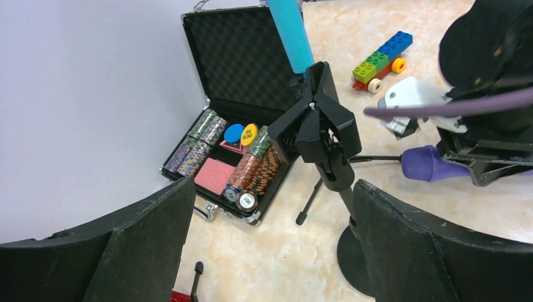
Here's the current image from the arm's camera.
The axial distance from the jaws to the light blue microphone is 10 inches.
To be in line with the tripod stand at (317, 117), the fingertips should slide 1 inch to the right.
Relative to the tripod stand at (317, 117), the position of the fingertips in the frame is lower.
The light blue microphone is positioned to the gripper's right.
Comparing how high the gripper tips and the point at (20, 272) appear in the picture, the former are higher.
